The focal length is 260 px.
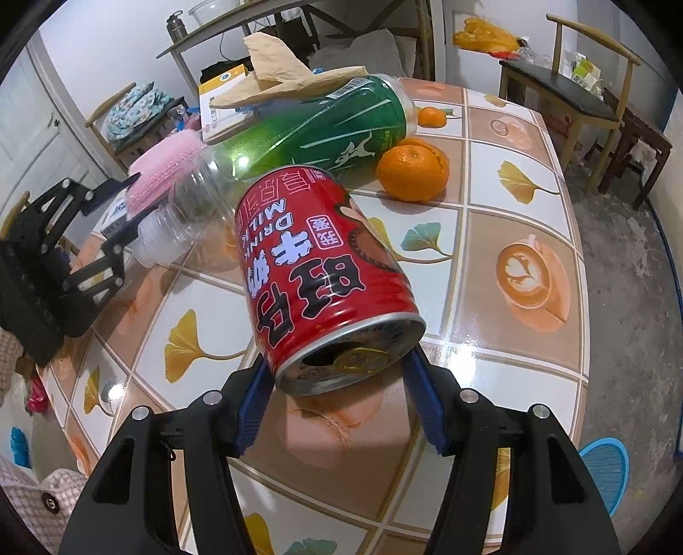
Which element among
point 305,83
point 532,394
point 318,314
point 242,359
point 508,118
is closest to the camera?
point 318,314

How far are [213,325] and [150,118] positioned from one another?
1488 millimetres

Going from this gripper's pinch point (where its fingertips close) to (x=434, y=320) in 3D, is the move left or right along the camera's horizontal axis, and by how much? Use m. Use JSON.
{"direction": "right", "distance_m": 0.050}

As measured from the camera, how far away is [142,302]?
188mm

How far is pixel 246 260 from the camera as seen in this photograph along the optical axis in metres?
0.103

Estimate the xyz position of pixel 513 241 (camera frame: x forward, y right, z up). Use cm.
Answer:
(14.6, 11.6, 2.7)

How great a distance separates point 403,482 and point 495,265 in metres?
0.132

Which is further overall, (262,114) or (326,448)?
(262,114)

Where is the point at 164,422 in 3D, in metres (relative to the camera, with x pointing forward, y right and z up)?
(0.064, -0.058, -0.047)

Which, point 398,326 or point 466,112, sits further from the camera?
point 466,112

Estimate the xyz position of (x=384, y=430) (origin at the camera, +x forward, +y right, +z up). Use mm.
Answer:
(112, 22, -72)

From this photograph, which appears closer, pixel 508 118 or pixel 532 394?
pixel 532 394

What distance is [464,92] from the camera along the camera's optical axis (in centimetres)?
27.0

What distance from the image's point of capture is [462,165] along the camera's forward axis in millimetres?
190

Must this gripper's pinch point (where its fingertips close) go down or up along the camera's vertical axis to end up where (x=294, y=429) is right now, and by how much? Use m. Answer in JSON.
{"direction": "down", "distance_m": 0.040}

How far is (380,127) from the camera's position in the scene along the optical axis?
164mm

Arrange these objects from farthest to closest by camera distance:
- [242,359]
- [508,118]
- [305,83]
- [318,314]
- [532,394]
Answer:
[508,118] → [305,83] → [242,359] → [532,394] → [318,314]

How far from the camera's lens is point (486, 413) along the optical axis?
0.211ft

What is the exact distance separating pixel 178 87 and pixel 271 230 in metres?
1.661

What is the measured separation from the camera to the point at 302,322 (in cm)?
7.8

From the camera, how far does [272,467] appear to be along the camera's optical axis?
0.362 ft

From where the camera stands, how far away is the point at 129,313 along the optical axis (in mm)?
185

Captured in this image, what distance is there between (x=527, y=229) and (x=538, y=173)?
0.084m

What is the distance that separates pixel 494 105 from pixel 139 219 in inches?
16.38

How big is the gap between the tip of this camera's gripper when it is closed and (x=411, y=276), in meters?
0.061

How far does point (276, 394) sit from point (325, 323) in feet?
0.259

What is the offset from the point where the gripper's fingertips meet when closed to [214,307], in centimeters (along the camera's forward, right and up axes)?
(3.9, -8.7, 1.9)
